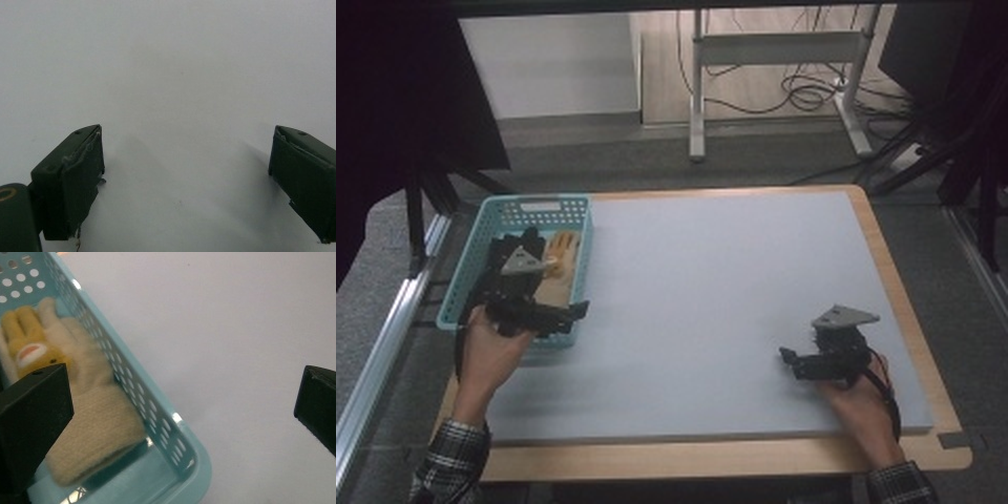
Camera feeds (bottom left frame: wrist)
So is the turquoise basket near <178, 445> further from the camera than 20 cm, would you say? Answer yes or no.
No
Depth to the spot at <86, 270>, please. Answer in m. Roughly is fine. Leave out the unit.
0.32
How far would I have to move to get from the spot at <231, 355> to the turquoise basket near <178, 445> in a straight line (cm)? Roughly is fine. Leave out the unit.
14
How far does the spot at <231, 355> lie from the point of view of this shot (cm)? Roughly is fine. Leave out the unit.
25
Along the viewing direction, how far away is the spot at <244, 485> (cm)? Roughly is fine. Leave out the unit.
19
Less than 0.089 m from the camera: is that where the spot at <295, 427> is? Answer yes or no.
No
